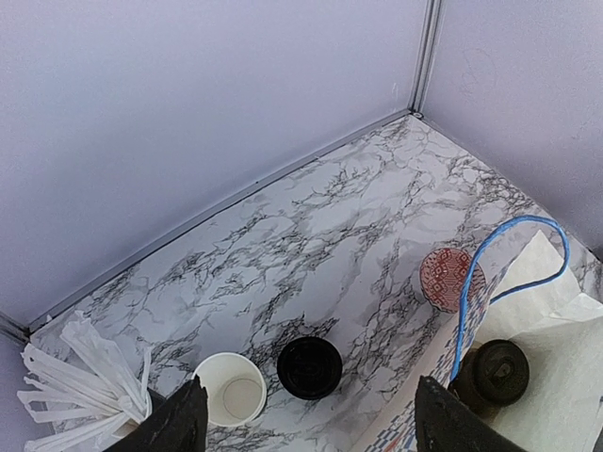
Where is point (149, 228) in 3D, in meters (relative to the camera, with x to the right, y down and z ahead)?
(-0.314, -0.008, 0.580)

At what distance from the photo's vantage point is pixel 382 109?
2.667 feet

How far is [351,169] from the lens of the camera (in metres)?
0.703

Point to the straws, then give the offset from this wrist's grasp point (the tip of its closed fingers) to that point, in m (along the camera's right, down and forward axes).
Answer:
[75,387], offset (-0.283, 0.136, 0.191)

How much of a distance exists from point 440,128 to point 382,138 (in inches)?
9.17

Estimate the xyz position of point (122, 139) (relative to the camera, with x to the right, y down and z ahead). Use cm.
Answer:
(-29.0, -14.6, 43.0)

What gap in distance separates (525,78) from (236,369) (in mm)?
830

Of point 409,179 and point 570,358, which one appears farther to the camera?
point 409,179

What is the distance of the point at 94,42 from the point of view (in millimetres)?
303

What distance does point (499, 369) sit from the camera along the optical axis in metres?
0.317

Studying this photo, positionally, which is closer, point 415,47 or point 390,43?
point 390,43

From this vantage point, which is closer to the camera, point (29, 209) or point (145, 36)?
point (145, 36)

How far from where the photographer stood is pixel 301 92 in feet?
1.982

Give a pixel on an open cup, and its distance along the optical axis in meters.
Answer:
(231,399), 0.405 meters

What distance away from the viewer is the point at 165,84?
416 millimetres

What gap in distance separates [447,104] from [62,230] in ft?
3.196

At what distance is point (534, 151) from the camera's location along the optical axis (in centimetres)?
64.2

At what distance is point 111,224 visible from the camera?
0.513 meters

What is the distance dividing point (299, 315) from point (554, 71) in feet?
2.440
